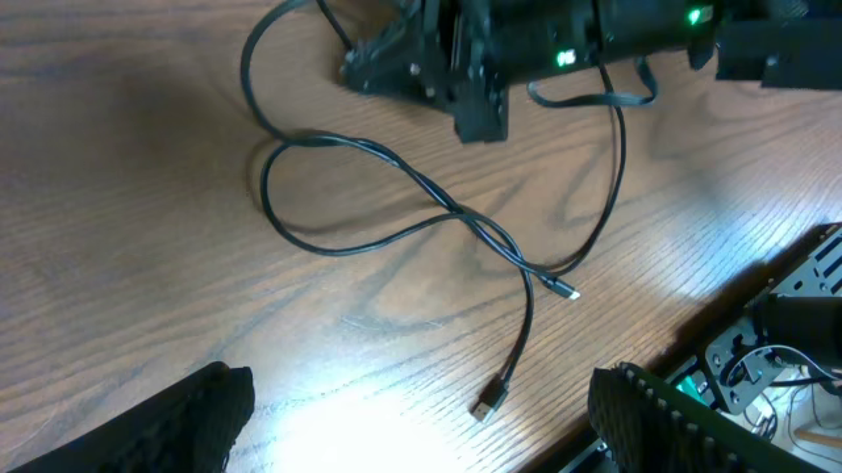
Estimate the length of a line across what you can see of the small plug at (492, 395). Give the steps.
True size: about 3.4 cm
Edge pixels: (477, 419), (502, 381)
Size in pixels = sqrt((502 - 477)^2 + (419 - 381)^2) = 45 px
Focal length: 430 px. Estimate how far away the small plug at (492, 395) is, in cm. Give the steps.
Distance = focal length * true size / size in pixels = 430 * 3.4 / 45 = 32.5 cm
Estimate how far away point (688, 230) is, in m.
0.429
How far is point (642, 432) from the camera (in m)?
0.083
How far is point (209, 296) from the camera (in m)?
0.268
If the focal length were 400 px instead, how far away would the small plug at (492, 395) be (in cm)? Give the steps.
Distance = focal length * true size / size in pixels = 400 * 3.4 / 45 = 30.2 cm
